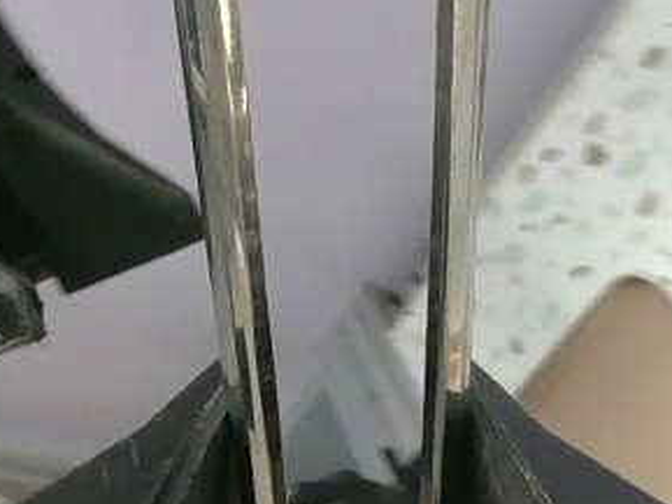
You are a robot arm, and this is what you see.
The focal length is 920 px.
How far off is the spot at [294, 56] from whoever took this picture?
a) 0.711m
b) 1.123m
a
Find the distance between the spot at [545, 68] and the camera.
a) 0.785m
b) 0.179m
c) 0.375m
a
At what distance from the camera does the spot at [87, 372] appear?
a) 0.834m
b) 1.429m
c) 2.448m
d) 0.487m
a
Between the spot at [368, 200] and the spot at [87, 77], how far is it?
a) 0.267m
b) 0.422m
a
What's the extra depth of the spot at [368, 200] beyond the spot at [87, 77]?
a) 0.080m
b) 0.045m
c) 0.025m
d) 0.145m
d
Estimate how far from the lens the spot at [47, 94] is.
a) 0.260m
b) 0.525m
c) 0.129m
a
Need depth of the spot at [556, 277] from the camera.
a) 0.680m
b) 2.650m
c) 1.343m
a
